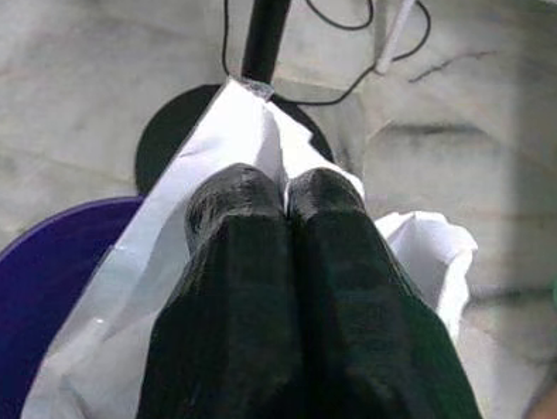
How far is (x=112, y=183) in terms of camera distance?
798 mm

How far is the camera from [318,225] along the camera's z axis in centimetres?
7.9

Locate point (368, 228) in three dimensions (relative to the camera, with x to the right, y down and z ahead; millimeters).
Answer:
(12, 2, 79)

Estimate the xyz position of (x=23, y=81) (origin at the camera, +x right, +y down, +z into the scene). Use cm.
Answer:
(-38.6, -19.3, 83.3)

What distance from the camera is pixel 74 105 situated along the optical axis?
83.4cm

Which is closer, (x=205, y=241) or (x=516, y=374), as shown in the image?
(x=205, y=241)

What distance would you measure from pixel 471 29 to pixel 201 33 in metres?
0.483

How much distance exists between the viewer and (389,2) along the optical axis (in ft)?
3.391

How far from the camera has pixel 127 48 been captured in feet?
2.918

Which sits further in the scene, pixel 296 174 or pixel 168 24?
pixel 168 24

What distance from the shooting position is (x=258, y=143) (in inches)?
4.15

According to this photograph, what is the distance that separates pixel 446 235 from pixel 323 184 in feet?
0.104

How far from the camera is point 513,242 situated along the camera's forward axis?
87.4 cm

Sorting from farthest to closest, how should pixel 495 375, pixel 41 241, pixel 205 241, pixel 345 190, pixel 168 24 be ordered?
pixel 168 24, pixel 495 375, pixel 41 241, pixel 345 190, pixel 205 241

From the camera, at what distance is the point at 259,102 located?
10.8cm

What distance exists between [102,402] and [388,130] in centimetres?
84.8

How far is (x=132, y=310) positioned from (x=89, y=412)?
19 mm

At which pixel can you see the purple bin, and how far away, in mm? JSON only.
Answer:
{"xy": [4, 327], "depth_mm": 467}
